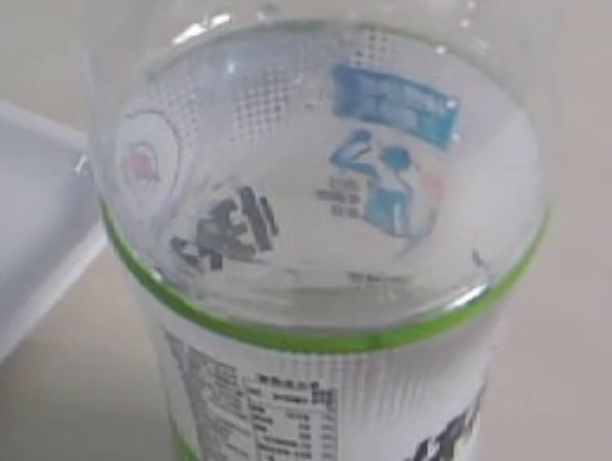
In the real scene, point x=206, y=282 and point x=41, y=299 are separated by 7.4 in, point to point.
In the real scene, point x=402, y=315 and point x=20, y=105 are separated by 10.7 in, point to point.
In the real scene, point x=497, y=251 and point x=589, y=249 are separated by 8.1 in, point to point.
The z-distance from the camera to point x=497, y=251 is 6.4 in.
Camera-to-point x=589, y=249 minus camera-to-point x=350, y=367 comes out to 7.6 in.
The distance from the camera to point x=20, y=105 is 15.8 in.
